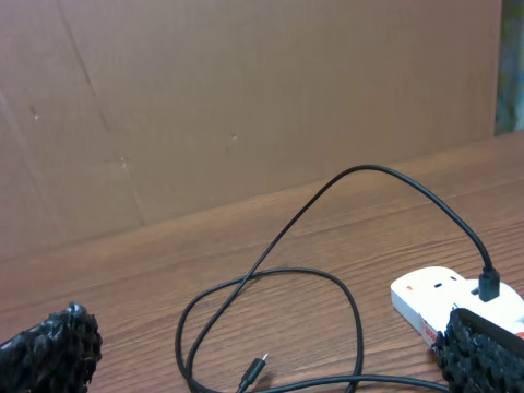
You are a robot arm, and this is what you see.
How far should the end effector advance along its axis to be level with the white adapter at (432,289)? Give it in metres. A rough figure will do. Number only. 0.18
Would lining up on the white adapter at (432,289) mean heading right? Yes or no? yes
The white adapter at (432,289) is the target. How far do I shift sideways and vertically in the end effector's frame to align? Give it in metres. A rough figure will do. right 0.14, down 0.13
